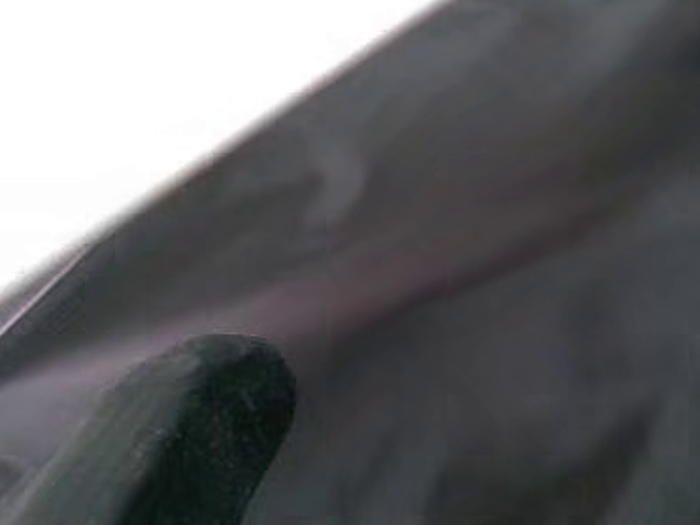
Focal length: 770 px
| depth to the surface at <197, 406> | 7.8cm. |
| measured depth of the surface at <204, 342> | 9.1cm. |
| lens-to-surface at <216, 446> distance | 8.1cm. |
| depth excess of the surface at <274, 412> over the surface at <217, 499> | 2.3cm. |
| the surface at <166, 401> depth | 7.7cm. |
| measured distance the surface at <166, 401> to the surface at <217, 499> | 1.4cm. |
